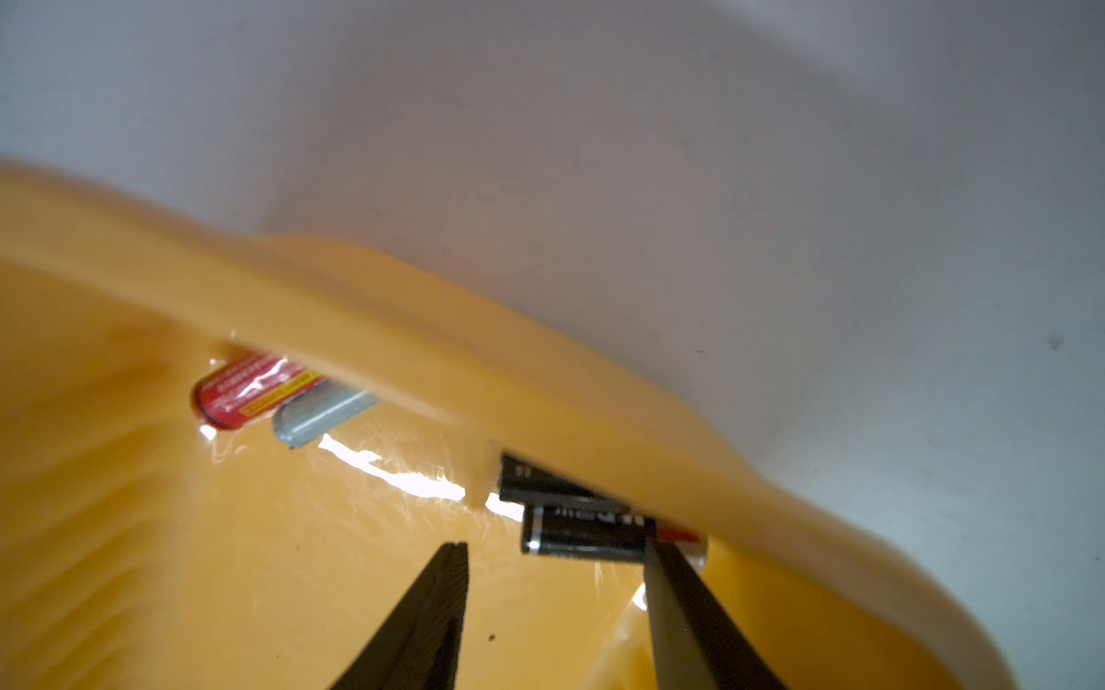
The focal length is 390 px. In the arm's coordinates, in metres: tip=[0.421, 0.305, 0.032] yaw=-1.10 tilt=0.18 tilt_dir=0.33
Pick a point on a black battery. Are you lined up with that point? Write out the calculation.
Black battery: at (583, 533)
Going straight down, the gripper lands at: (553, 563)
Offset right in the image ~ 0.008 m
Offset up in the image ~ 0.008 m
Image right, in the arm's axes = (cos(yaw), sin(yaw)) = (cos(-1.10), sin(-1.10)) = (0.454, -0.891)
Image up, in the arm's axes = (-sin(yaw), cos(yaw)) = (0.891, 0.454)
Move = offset right * image right + offset up * image up = 0.008 * (0.454, -0.891) + 0.008 * (0.891, 0.454) = (0.011, -0.003) m
Goal = tip + move = (0.421, 0.305) + (0.011, -0.003) = (0.432, 0.302) m
Distance to move = sqrt(0.011**2 + (-0.003)**2) = 0.011 m
Lined up (within 0.02 m)? 0.011 < 0.02, so yes
